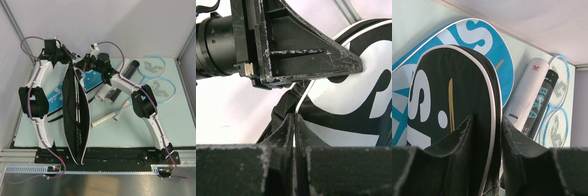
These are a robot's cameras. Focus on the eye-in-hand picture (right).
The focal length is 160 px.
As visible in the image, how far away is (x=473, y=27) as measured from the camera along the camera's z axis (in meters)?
0.359

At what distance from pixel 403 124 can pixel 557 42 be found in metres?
0.513

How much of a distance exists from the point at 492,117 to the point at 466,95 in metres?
0.038

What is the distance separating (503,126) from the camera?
11.4 cm

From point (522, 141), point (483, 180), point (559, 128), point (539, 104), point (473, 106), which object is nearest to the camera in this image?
point (522, 141)

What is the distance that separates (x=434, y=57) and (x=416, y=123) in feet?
0.334

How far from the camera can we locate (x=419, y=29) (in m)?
0.297

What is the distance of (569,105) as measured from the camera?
2.512 feet

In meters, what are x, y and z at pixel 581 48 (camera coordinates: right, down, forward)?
(0.329, -0.178, 0.574)

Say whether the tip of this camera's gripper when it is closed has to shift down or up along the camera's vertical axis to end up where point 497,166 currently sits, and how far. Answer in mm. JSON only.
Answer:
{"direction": "down", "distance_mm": 35}

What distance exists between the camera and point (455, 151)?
2.67 inches

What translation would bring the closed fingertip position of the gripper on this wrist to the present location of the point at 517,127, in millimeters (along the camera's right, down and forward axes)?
(73, 59, 268)

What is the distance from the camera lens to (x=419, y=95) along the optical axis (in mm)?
215

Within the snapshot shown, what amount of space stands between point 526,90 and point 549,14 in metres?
0.195

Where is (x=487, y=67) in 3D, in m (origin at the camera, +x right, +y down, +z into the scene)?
(-0.003, -0.025, 0.135)

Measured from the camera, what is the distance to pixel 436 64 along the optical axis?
0.180m

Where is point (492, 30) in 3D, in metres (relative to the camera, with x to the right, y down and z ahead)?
(0.005, -0.166, 0.391)

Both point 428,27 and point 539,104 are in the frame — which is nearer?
point 428,27

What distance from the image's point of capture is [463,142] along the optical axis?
0.280 feet

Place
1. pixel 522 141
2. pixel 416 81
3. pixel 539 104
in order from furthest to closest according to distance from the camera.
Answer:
1. pixel 539 104
2. pixel 416 81
3. pixel 522 141

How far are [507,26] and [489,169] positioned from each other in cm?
41.0

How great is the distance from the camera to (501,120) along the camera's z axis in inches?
4.99

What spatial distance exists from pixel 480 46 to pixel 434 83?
0.728 feet

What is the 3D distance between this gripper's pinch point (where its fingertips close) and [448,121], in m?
0.047

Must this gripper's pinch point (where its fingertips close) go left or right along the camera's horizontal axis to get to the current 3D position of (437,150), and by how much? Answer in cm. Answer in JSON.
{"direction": "left", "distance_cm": 2.1}

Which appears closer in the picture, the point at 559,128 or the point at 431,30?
the point at 431,30

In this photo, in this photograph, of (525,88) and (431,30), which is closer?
(431,30)
